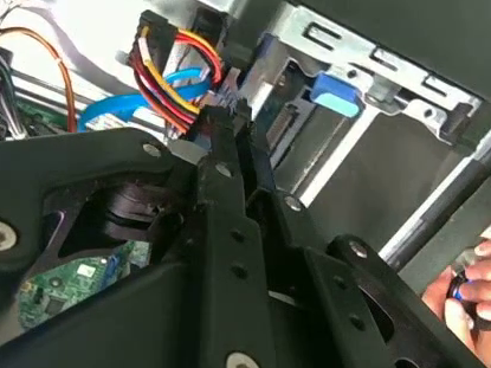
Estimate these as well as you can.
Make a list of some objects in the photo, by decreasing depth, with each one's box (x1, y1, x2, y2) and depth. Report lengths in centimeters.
1. green circuit board: [19, 241, 149, 330]; 41.3 cm
2. metal drive bracket: [241, 5, 480, 142]; 17.0 cm
3. multicolored power cable: [130, 26, 222, 133]; 16.4 cm
4. blue plastic latch: [310, 72, 360, 117]; 16.3 cm

